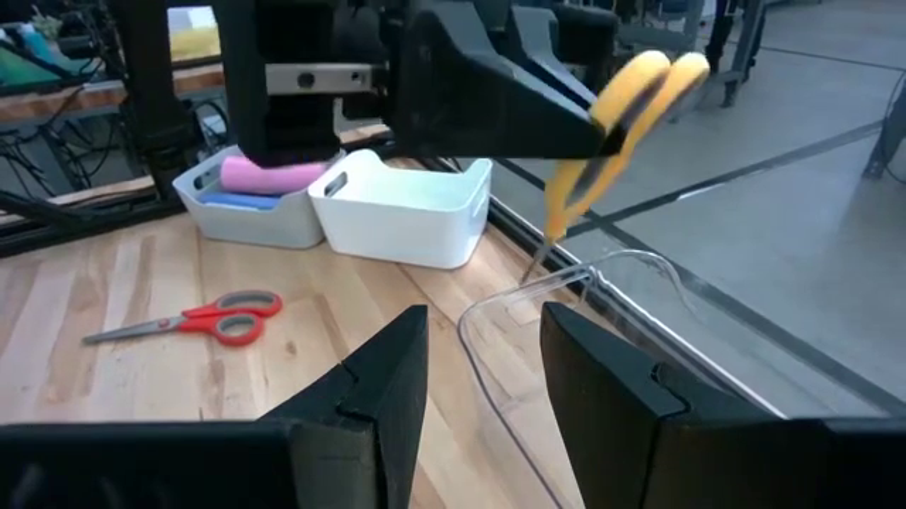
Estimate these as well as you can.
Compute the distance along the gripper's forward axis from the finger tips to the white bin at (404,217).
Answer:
38.1cm
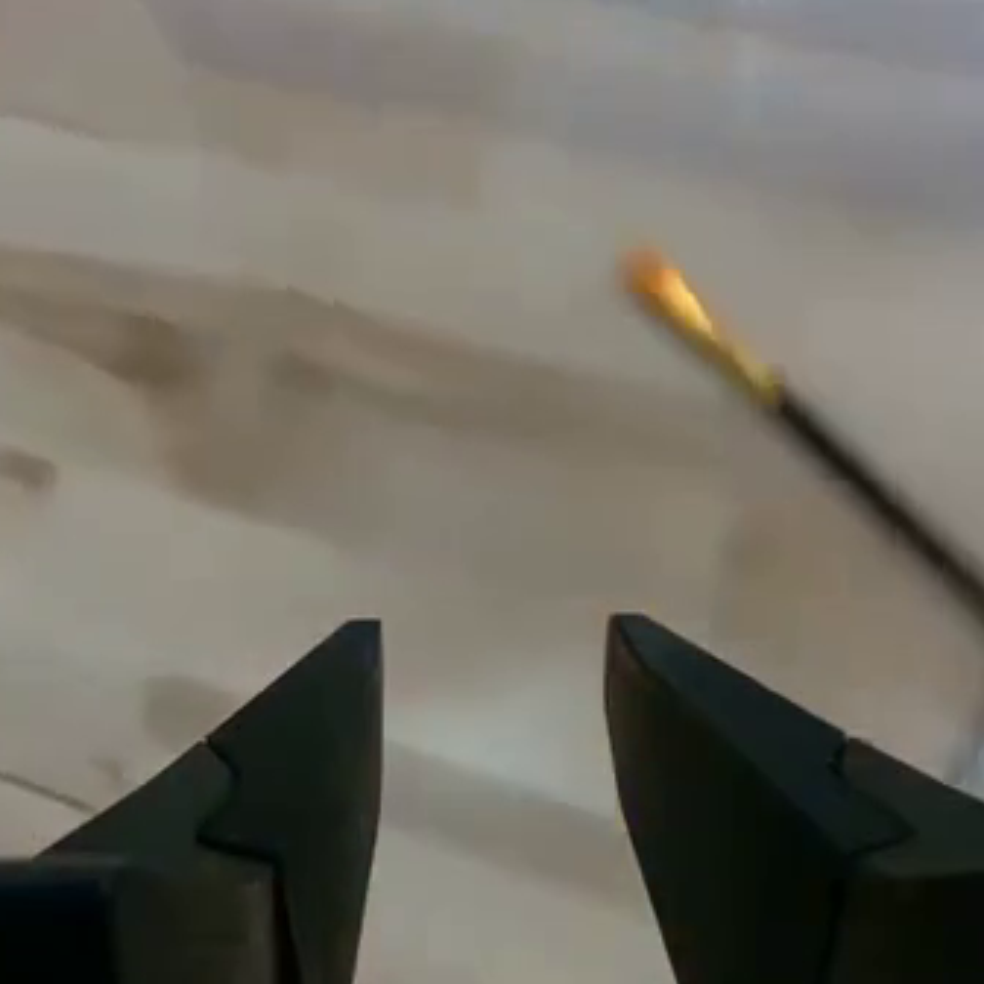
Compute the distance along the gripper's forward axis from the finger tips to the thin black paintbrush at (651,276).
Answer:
13.7cm
